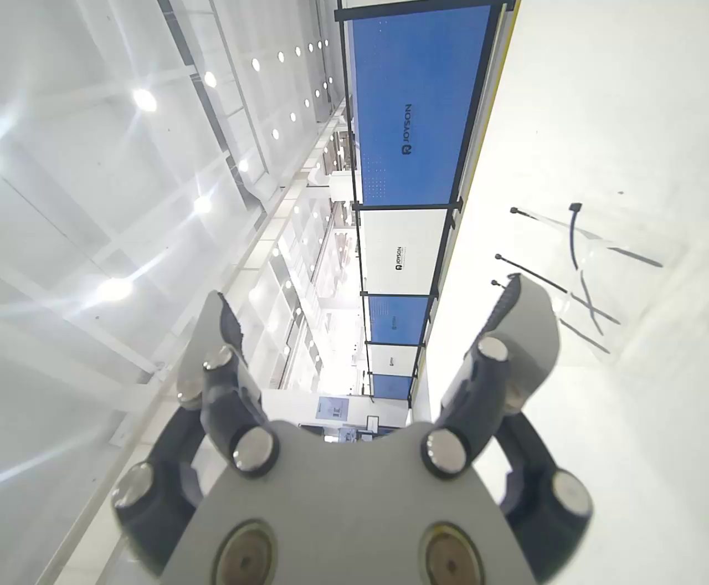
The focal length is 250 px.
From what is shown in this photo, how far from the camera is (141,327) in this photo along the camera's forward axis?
2.82 metres

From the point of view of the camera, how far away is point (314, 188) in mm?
5382

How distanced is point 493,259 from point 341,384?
5820 millimetres

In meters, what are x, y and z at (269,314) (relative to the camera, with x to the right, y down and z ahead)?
(-1.924, 0.755, 4.657)

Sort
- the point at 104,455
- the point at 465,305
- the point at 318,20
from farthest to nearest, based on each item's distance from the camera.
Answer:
1. the point at 318,20
2. the point at 104,455
3. the point at 465,305

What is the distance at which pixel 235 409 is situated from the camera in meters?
0.07

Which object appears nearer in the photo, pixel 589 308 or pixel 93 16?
pixel 589 308

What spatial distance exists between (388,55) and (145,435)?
435.8 cm

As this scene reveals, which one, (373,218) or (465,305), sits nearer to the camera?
(465,305)

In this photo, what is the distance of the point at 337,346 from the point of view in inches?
231.65

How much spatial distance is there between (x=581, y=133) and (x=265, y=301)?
487.6 centimetres

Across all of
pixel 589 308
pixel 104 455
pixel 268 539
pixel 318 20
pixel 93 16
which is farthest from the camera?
pixel 318 20

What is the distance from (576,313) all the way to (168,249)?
3.90m

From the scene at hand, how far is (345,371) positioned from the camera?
18.616ft

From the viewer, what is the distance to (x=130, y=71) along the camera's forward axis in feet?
8.26

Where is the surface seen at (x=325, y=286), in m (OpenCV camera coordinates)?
(-1.050, 0.272, 5.749)

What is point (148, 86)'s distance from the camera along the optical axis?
8.774 feet

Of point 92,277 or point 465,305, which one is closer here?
point 465,305

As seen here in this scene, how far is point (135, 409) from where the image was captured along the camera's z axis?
9.274 feet

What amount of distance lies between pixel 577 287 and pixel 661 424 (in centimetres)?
9.9

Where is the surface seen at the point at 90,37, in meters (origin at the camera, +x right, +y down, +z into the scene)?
(-2.547, -2.150, 2.189)

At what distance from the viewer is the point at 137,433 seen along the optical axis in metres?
2.81

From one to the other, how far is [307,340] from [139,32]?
5.19 meters
